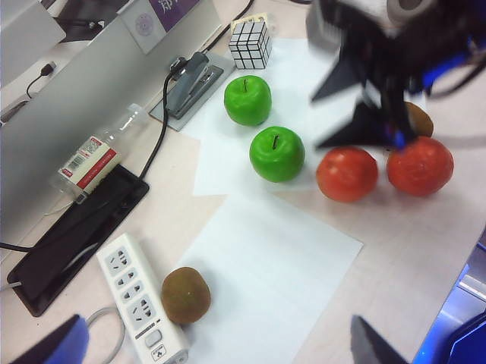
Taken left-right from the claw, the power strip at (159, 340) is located 10 cm left.
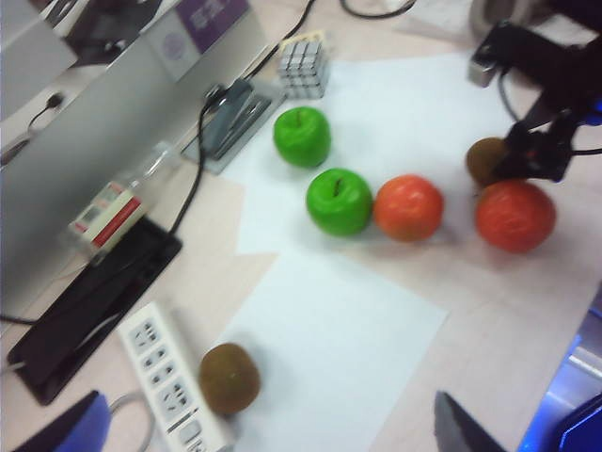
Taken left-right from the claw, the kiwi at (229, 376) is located 7 cm left.
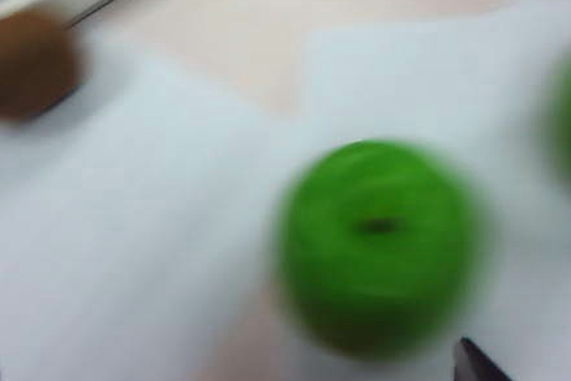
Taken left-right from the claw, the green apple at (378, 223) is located 4 cm right.
